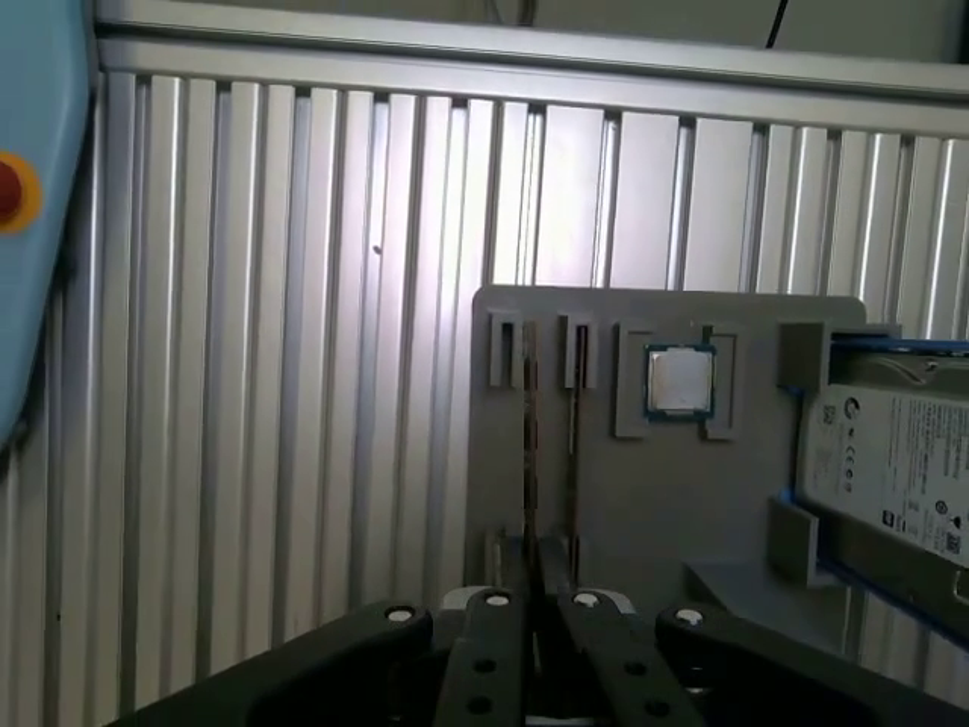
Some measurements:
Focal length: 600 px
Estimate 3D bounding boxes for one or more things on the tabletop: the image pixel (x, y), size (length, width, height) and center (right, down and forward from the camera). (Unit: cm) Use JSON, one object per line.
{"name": "gray plastic tray", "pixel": [654, 500], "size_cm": [19.9, 16.6, 2.4], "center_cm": [9.1, 4.5, 30.5]}

